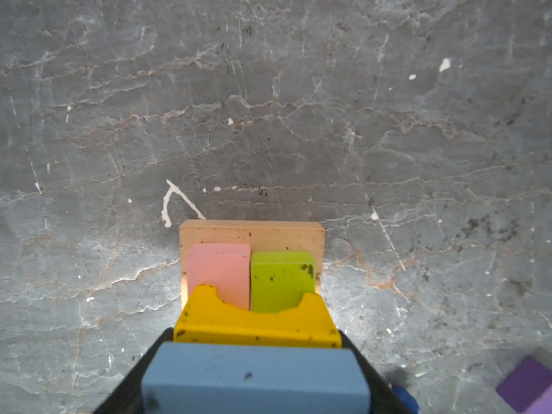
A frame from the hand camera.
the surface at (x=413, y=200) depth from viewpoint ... 135 mm.
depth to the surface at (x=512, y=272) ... 146 mm.
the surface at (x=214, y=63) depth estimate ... 117 mm.
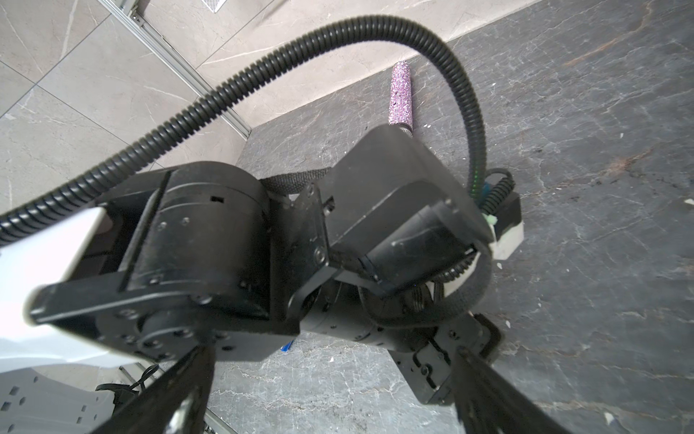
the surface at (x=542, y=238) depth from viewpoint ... 255 mm.
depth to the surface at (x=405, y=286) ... 112 mm.
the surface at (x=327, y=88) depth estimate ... 680 mm.
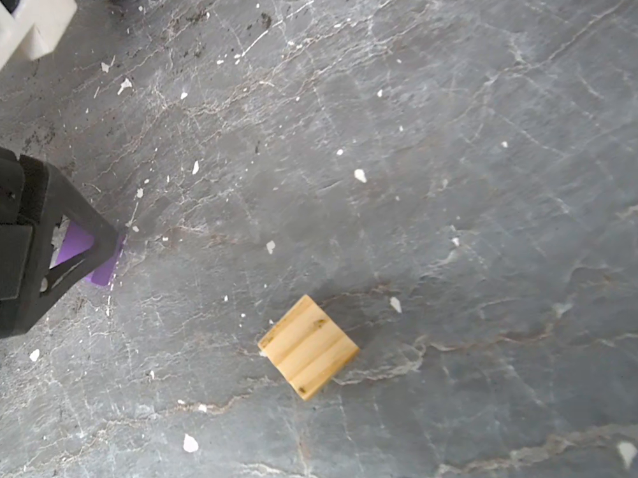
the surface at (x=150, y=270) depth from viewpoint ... 218 mm.
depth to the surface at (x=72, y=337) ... 217 mm.
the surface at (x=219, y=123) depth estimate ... 233 mm.
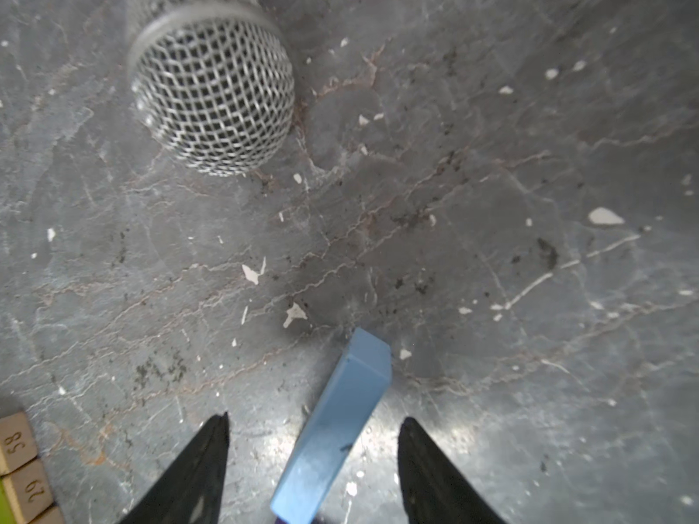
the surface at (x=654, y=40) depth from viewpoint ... 101 mm.
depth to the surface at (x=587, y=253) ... 107 mm.
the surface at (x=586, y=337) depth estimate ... 109 mm.
